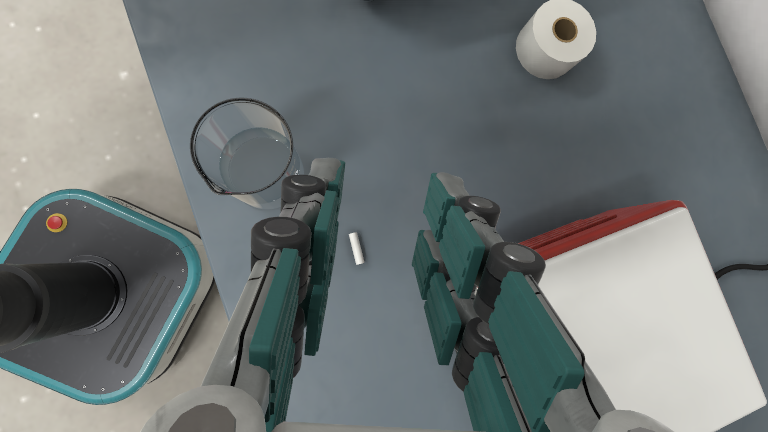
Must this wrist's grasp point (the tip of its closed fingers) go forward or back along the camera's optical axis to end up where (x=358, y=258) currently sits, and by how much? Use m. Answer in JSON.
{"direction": "forward", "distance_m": 0.202}

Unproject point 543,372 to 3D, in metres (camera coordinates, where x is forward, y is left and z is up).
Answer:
(0.074, -0.032, -0.031)

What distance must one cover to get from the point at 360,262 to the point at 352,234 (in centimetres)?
2.8

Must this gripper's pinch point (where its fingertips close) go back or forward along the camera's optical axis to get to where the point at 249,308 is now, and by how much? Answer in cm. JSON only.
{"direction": "back", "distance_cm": 8.0}

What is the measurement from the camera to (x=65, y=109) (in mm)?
1153

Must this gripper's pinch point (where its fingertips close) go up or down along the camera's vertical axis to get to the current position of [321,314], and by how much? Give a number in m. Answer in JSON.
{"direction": "down", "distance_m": 0.021}

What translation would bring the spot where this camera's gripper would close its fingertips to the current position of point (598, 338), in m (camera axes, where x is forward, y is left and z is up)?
(0.118, -0.155, -0.079)

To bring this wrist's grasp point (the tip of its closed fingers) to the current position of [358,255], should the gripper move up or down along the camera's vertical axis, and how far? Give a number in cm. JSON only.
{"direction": "down", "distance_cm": 2.8}

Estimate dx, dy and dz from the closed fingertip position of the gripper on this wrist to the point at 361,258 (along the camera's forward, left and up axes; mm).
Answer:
(203, 21, -31)

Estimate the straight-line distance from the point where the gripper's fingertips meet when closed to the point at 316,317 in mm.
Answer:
47

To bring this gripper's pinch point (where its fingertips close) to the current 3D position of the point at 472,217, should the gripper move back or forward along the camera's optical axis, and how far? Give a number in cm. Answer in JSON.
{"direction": "back", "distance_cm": 2.9}

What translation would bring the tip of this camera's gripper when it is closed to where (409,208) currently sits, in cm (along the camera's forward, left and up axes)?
(22.1, -2.6, 1.6)

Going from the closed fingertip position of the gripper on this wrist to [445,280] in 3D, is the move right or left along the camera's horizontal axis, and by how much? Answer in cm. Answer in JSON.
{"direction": "right", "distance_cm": 2.3}

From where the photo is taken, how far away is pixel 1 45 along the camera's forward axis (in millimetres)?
1151

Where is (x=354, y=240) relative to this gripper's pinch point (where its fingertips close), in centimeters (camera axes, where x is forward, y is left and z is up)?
(20.3, 2.8, -1.4)

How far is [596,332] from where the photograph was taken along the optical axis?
0.267 meters

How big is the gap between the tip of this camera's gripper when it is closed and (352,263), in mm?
214

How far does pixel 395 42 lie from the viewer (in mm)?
386
